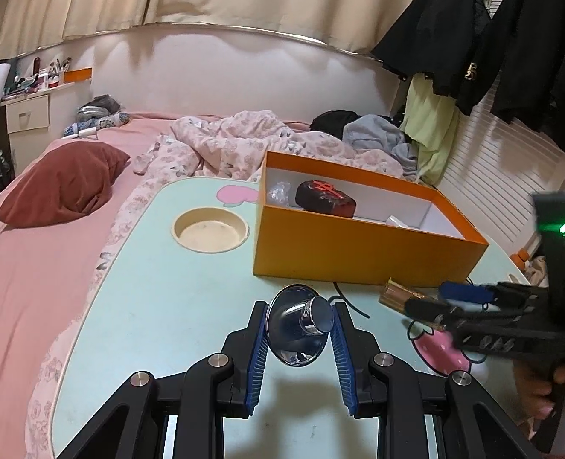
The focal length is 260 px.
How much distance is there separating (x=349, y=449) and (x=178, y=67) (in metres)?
1.596

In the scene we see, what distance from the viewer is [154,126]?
1171 mm

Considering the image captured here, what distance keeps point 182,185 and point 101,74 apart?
58.12 inches

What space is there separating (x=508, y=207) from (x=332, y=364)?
36.83 inches

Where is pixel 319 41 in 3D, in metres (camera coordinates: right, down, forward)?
(0.181, -1.012, 1.132)

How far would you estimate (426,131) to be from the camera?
3.234 feet

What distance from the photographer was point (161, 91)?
1.231m

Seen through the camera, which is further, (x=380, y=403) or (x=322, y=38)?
(x=322, y=38)

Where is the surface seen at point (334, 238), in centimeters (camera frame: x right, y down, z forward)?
(3.9, 0.7, 19.6)

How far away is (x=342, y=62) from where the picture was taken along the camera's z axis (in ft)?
4.100

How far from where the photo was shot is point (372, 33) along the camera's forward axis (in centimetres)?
110.3

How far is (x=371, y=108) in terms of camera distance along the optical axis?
1.434m

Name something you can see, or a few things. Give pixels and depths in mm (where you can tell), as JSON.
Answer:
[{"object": "dark red block", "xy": [325, 198], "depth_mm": 249}, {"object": "round cup hollow", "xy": [210, 228], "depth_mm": 276}, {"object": "shiny chrome knob", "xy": [299, 326], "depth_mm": 102}, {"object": "bed", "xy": [22, 257]}, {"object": "orange cardboard box", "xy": [359, 247], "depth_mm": 203}]

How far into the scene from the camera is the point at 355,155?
125.1 centimetres

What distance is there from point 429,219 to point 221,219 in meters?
0.272

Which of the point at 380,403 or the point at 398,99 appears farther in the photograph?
the point at 398,99

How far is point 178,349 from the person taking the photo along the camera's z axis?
14.7 centimetres

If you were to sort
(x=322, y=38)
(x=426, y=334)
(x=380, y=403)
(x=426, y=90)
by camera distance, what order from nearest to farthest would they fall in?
1. (x=380, y=403)
2. (x=426, y=334)
3. (x=426, y=90)
4. (x=322, y=38)
